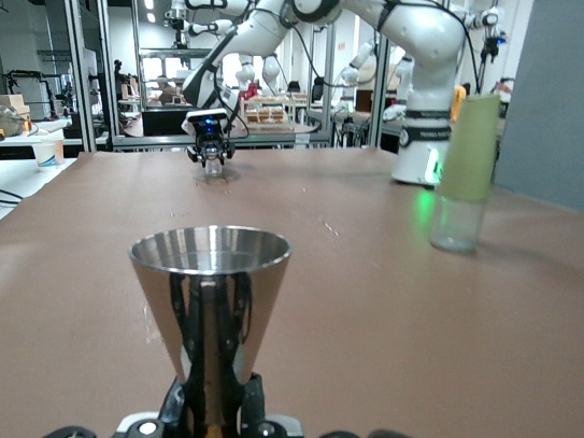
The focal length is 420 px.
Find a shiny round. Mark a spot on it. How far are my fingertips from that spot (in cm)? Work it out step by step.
Where the fingertips would meet: at (217, 411), depth ≈ 16.4 cm
Shiny round: at (202, 250), depth ≈ 14.2 cm
Ahead = object depth − fingertip depth = 14.2 − 16.4 = -2.2 cm
Right of the fingertips ≈ -0.3 cm
Down from the fingertips ≈ -6.4 cm
Distance = √(ahead² + right² + down²) = √((-2.2)² + (-0.3)² + (-6.4)²) = 6.8 cm
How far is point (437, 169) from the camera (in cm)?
107.0
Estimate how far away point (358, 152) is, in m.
1.641
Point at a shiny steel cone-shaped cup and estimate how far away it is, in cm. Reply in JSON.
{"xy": [210, 279], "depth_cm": 10.3}
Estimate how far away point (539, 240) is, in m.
0.713
